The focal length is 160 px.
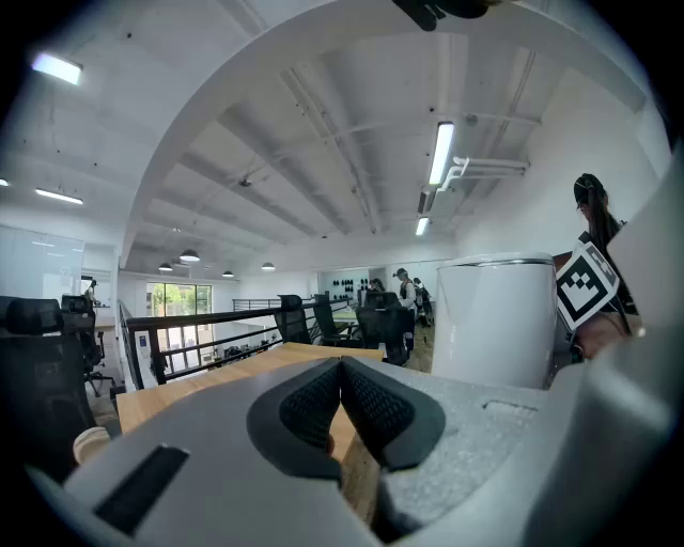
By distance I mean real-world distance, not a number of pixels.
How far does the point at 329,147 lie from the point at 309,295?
5.01 meters

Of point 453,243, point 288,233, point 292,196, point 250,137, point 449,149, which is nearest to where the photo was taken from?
point 449,149

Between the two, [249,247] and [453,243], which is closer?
[453,243]

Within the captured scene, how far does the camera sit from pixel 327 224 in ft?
18.92

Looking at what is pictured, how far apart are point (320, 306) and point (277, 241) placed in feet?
16.55

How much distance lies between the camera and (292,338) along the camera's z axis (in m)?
1.54

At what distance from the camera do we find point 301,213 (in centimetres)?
485.9

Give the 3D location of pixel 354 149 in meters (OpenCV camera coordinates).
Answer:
(0.235, -2.106, 2.310)

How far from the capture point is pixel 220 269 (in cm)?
591.0

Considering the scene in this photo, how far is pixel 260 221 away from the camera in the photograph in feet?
16.55

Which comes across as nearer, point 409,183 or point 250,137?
point 250,137

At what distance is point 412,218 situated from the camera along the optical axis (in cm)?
469.9

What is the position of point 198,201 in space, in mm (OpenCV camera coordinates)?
(-3791, -1956, 3280)

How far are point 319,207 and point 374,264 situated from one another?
2906 millimetres

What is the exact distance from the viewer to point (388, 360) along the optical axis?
148.6cm

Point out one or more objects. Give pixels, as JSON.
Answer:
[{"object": "kettle", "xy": [498, 322]}]

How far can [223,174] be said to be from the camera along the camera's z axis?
106.21 inches

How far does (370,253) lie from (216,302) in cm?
675.3
